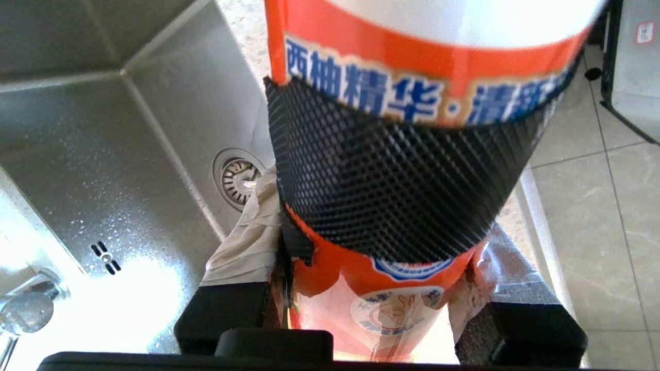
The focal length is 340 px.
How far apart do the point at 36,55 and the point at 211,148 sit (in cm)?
23.1

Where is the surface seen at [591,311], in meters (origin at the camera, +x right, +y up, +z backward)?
(0.841, -0.393, -1.058)

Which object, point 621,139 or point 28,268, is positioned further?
point 621,139

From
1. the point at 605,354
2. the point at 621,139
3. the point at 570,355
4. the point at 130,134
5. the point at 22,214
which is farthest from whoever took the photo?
the point at 605,354

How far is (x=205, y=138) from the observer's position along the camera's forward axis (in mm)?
521

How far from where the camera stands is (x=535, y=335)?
0.076 meters

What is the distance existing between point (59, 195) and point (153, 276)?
16.8cm

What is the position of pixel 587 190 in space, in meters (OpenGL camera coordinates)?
(0.712, -0.003, -0.914)

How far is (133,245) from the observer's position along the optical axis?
487mm

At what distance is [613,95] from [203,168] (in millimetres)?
764

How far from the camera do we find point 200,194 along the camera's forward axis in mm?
573

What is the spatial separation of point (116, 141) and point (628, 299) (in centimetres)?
138.7

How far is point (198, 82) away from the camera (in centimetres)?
48.3

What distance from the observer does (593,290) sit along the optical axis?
3.364ft

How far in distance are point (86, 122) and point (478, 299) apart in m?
0.552

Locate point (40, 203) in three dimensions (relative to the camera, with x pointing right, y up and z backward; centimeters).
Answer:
(-35.9, -1.7, -41.0)

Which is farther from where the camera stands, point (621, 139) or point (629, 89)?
point (621, 139)

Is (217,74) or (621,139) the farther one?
(621,139)

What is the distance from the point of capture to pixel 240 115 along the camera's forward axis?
0.481m

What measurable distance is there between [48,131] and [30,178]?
6.6cm

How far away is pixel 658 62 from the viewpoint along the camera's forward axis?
22.49 inches

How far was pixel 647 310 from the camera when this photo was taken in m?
0.995

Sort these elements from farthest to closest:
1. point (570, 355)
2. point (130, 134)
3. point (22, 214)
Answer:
point (130, 134), point (22, 214), point (570, 355)
